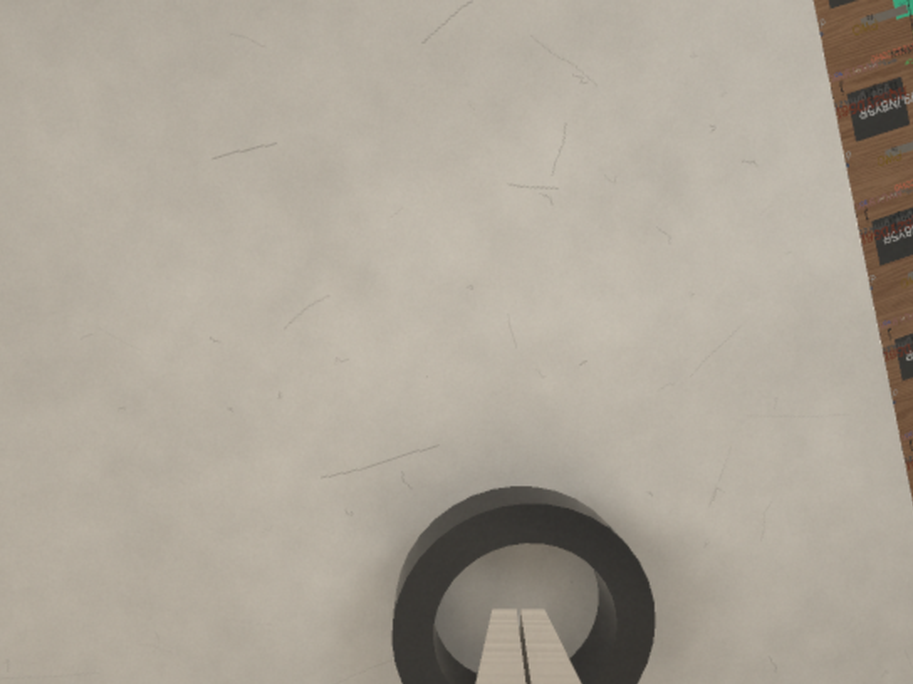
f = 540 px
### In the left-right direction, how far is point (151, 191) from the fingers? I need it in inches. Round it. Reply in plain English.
The left/right gap between the gripper fingers and point (151, 191) measures 5 inches to the left.

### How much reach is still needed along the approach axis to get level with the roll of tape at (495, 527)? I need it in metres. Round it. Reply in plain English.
Measured along the approach axis, the fingertips are short of the roll of tape at (495, 527) by 0.08 metres.

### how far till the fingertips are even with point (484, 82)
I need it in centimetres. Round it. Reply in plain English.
The approach depth from the fingertips to point (484, 82) is about 13 centimetres.

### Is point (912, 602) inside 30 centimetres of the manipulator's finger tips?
yes

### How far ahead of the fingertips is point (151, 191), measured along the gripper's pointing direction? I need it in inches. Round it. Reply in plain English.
The axial distance from the jaws to point (151, 191) is 4 inches.

